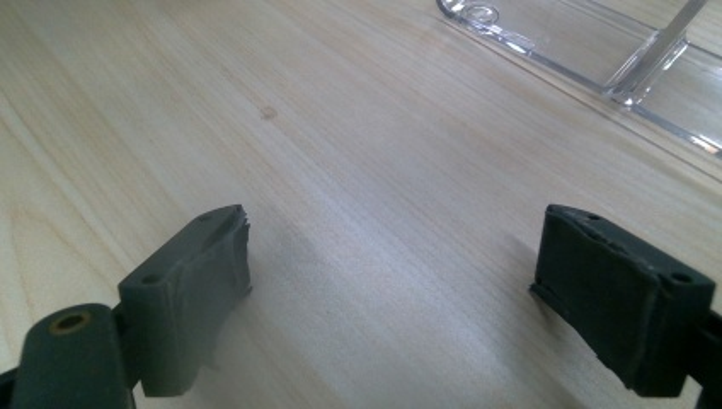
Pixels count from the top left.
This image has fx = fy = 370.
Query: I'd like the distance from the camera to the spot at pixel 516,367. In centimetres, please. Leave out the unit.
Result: 9.0
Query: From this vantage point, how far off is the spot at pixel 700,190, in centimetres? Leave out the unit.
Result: 11.4
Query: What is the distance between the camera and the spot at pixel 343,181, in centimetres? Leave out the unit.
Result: 11.7
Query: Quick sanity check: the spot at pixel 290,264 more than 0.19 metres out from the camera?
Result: no
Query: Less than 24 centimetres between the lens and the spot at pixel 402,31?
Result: yes
